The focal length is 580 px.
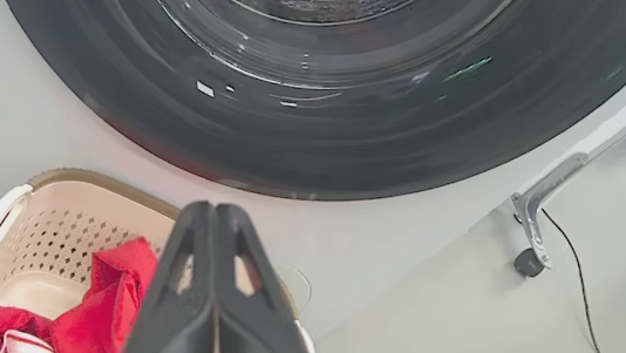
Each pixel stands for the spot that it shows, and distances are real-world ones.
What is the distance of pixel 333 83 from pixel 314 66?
2.2cm

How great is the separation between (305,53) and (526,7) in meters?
0.153

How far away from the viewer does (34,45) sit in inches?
14.99

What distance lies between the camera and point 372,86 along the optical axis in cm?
43.0

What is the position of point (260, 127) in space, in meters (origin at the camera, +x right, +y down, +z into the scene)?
(-0.037, -0.035, 0.422)

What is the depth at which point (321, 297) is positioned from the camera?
0.612m

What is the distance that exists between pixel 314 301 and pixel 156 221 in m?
0.193

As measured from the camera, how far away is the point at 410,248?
56.4 cm

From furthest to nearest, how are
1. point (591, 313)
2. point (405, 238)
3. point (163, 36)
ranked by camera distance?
point (591, 313) > point (405, 238) > point (163, 36)

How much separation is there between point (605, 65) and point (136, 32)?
30.7 centimetres

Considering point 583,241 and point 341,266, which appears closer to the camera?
point 341,266

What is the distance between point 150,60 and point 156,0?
0.047 metres

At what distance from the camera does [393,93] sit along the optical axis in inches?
16.78

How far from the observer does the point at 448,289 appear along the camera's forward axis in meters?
1.018

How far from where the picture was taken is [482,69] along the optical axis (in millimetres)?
415

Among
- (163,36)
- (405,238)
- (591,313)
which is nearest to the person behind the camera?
(163,36)

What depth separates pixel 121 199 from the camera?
19.57 inches

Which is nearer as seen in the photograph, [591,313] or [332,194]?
[332,194]

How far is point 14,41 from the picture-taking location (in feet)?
1.335

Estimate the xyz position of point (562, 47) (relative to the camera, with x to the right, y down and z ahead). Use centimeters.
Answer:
(15.8, -8.4, 39.6)

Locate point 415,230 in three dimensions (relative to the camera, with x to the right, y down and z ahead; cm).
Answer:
(8.9, 4.7, 54.7)

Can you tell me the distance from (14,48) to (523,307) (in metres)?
1.004

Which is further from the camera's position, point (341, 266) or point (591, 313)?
point (591, 313)
